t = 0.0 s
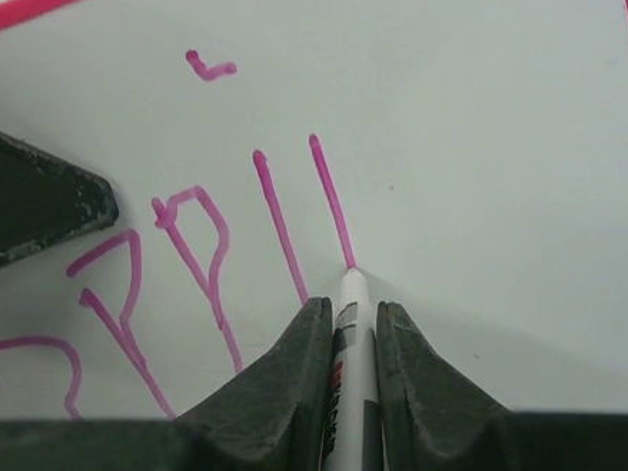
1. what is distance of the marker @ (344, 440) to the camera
About 95 mm from the camera.
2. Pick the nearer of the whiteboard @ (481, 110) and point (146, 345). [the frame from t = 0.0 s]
The whiteboard @ (481, 110).
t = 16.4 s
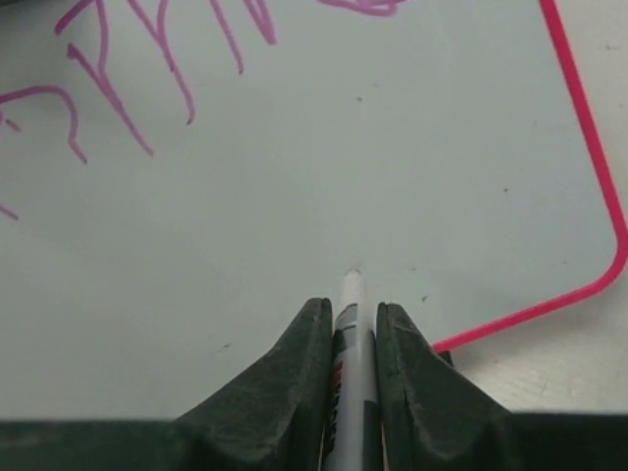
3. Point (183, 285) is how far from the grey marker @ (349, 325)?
I get 185 mm.
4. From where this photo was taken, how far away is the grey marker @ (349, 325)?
About 132 mm.
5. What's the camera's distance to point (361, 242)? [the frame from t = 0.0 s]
Looks like 183 mm.
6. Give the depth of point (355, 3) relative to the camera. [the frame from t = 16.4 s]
Roughly 250 mm from the viewpoint.
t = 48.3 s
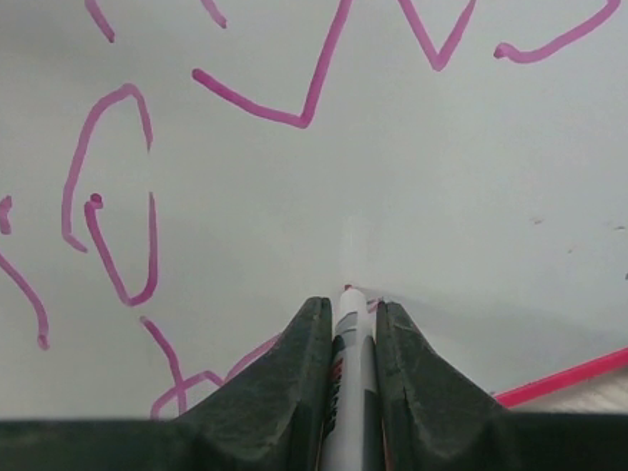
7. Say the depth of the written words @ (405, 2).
163 mm, roughly.
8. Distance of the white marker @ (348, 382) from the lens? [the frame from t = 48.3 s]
I'd estimate 110 mm.
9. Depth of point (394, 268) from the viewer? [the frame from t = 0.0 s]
That's 186 mm.
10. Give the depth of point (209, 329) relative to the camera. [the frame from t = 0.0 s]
Roughly 195 mm.
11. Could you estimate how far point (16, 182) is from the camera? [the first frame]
165 mm from the camera.
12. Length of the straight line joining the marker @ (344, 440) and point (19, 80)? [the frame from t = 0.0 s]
approx 136 mm
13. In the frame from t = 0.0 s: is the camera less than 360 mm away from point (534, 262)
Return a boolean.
true
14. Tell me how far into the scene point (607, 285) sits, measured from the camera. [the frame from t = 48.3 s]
It's roughly 190 mm from the lens.
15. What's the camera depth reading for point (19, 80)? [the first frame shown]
It's 173 mm away.
